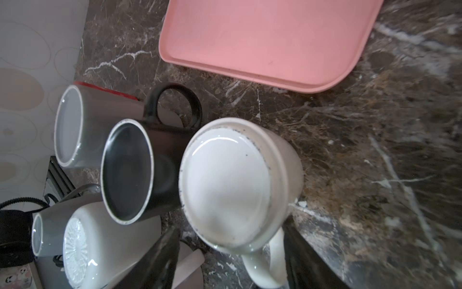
How far ahead of the fingertips, along the approach axis, is the pink tray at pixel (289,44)? Use centimetres.
The approach-axis offset between the TCP and the pink tray is 13 cm.
The mug at pixel (241,180) closer than 7.6 cm to the fingertips? Reply YES or NO.
YES
Can you confirm the handle at pixel (268,277) lies to the right of the end effector? Reply YES or NO.
YES
Before grasping the pink tray, what lateral and vertical alignment move is needed? Use centimetres.
For the TCP to aim directly at the pink tray, the required in-plane correction is 6 cm right and 10 cm up.
